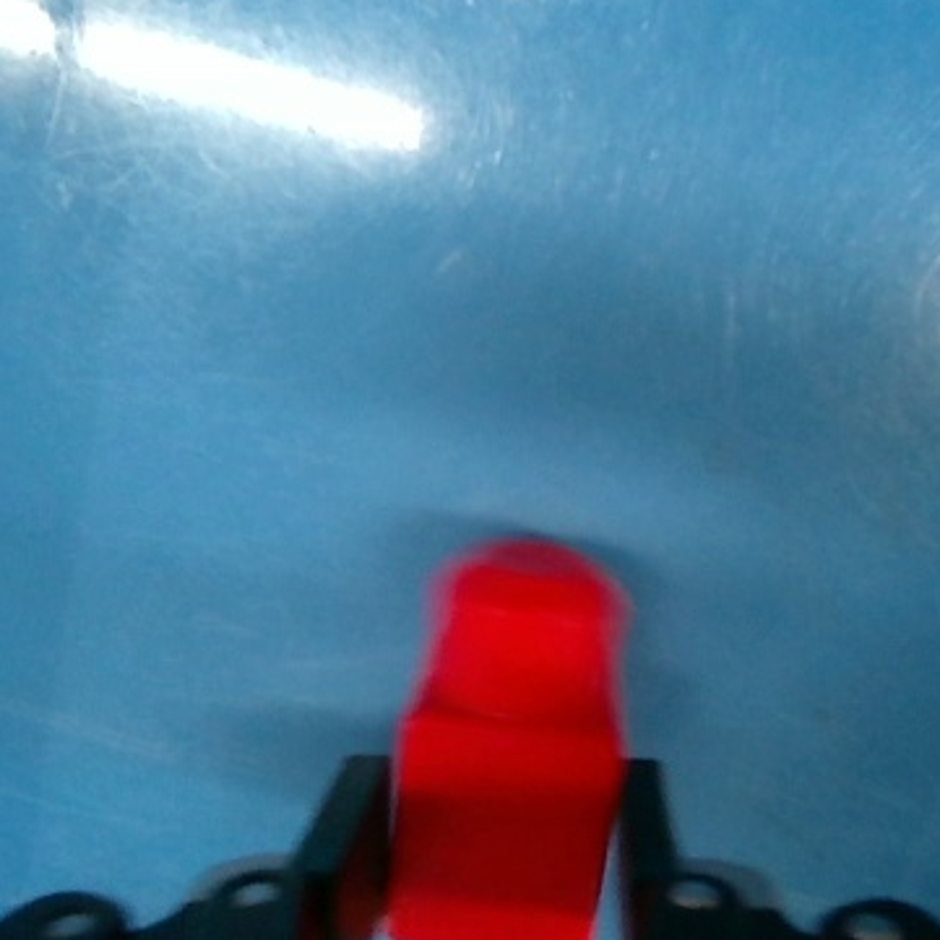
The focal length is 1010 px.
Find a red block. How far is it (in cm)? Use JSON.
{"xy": [511, 738], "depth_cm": 13.9}
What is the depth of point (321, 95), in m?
0.148
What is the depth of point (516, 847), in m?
0.141
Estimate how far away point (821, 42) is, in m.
0.147
